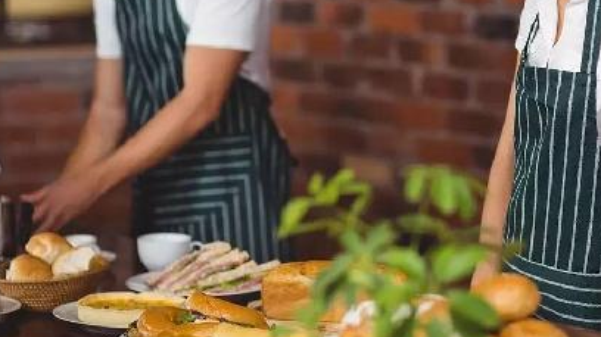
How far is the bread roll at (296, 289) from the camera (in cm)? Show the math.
Endpoints: (261, 304), (346, 304)
Real span ~ 12.5 cm
Span in pixels = 346 - 261 = 85 px
Focal length ~ 1780 px
Depth = focal length * real span / span in pixels = 1780 * 12.5 / 85 = 261.8 cm
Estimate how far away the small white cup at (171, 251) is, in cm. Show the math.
Endpoints: (136, 250), (203, 243)
Real span ~ 11.4 cm
Span in pixels = sqrt((203 - 136)**2 + (250 - 243)**2) = 67 px
Depth = focal length * real span / span in pixels = 1780 * 11.4 / 67 = 302.9 cm
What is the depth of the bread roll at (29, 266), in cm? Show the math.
Endpoints: (5, 272), (52, 272)
Real span ~ 7.5 cm
Span in pixels = 52 - 5 = 47 px
Depth = focal length * real span / span in pixels = 1780 * 7.5 / 47 = 284.0 cm
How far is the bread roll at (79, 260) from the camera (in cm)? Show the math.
Endpoints: (51, 271), (106, 257)
Real span ~ 9.3 cm
Span in pixels = sqrt((106 - 51)**2 + (271 - 257)**2) = 57 px
Depth = focal length * real span / span in pixels = 1780 * 9.3 / 57 = 290.4 cm
